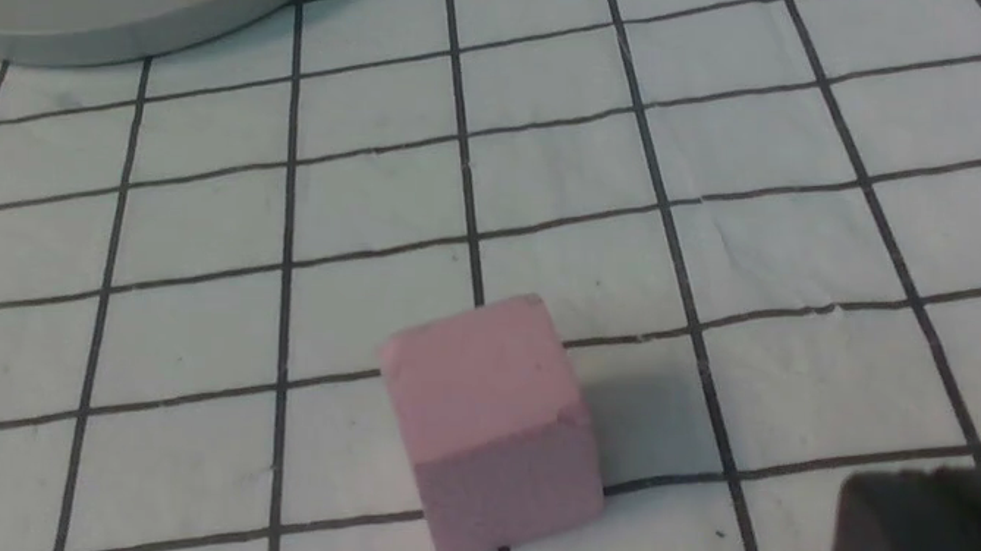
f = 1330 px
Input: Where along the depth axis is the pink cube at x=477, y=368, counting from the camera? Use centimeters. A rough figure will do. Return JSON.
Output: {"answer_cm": 25}
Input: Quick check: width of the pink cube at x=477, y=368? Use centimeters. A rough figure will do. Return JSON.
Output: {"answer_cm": 3}
